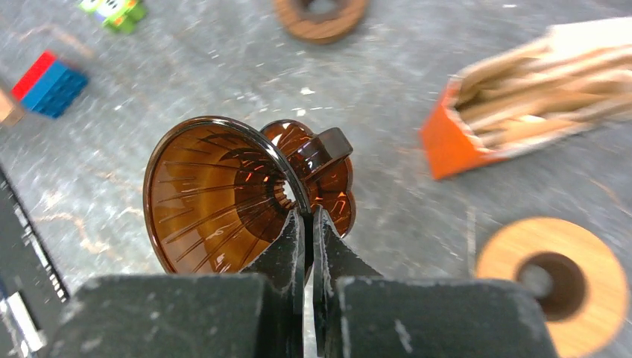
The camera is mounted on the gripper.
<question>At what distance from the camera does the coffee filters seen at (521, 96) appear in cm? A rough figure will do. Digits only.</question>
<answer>22</answer>
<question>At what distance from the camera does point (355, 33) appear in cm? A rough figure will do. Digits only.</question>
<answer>36</answer>
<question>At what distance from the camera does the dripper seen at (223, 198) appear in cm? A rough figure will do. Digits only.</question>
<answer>20</answer>
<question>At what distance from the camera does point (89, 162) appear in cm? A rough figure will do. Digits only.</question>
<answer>38</answer>
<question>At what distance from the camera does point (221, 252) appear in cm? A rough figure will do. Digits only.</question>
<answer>19</answer>
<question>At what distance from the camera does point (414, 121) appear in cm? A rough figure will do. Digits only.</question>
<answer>34</answer>
